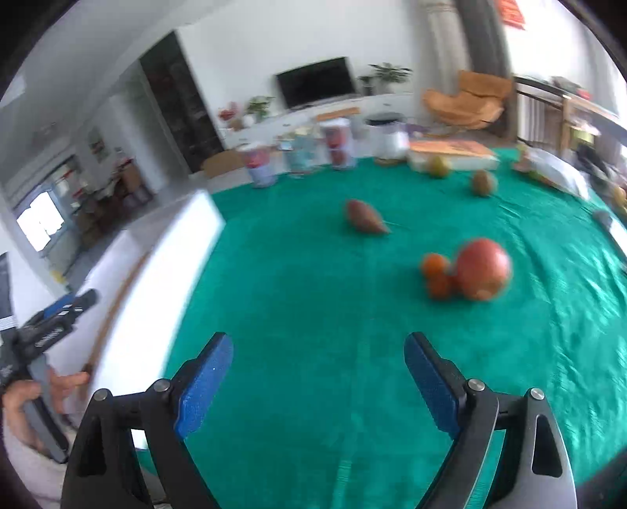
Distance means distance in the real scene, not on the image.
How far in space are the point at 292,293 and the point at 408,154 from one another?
404 mm

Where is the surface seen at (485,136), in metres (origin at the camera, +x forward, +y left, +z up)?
(1.634, -1.607, 1.270)

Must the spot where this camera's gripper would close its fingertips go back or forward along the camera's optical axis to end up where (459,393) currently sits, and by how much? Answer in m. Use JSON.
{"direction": "back", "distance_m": 0.067}

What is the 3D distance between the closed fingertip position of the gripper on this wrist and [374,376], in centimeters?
10.7

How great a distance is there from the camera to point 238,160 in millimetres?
2537

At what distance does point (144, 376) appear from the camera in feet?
0.791

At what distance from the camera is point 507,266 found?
185 mm

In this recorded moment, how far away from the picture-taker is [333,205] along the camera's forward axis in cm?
42.2

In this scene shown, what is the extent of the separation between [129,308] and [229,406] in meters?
0.187

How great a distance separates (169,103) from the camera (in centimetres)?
224.8

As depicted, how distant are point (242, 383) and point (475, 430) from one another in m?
0.234

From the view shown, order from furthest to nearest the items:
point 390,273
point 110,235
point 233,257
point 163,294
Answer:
point 110,235, point 233,257, point 163,294, point 390,273

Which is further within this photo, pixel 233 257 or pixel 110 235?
pixel 110 235

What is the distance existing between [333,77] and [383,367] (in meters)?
2.943

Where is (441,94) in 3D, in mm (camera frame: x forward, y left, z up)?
(1450, -1059, 1486)

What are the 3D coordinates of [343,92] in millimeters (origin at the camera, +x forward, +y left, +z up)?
(2220, -295, 2023)

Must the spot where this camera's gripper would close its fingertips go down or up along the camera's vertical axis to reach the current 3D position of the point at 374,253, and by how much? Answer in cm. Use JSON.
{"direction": "up", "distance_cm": 5.6}

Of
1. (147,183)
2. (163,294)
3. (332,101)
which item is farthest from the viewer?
(147,183)

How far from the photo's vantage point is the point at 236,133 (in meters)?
2.576

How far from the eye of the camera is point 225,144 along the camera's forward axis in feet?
8.787

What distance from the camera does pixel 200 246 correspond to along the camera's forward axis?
0.430 metres

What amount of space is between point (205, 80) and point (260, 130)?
1.073 metres

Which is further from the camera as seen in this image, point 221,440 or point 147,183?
point 147,183

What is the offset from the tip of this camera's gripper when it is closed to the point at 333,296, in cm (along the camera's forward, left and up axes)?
(15.1, -1.8, 0.4)

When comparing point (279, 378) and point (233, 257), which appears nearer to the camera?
point (279, 378)

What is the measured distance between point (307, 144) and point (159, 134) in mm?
4690

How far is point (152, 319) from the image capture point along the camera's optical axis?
0.289 metres
